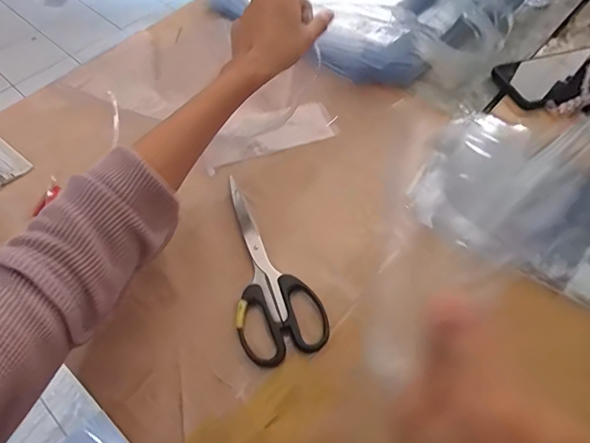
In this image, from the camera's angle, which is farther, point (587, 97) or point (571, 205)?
point (587, 97)

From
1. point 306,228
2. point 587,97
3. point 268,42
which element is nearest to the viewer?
point 268,42

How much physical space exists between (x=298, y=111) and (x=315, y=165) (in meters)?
0.094

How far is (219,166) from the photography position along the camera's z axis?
439mm

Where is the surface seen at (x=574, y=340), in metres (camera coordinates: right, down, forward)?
(0.220, 0.094, 0.344)

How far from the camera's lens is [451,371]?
0.166 meters

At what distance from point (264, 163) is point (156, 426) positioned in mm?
270

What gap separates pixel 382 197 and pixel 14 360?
0.327 metres

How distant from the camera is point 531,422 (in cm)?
14.7

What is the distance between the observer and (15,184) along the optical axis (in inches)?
16.88

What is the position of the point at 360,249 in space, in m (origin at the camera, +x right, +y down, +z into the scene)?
(0.059, 0.025, 0.386)

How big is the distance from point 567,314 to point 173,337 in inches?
12.79

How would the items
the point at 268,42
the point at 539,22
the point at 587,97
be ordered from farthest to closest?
the point at 539,22, the point at 587,97, the point at 268,42

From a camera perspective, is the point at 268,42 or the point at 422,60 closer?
the point at 268,42

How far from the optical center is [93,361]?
323 mm

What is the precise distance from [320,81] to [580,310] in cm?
36.1

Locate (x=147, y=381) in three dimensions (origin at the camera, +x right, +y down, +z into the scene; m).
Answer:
(-0.118, 0.127, 0.323)

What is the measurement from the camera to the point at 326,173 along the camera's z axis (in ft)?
1.447

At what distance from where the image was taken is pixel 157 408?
0.314 m

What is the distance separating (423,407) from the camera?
169 mm

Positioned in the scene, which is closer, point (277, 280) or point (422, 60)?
point (277, 280)

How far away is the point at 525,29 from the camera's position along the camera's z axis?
617mm

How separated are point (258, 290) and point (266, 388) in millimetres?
82
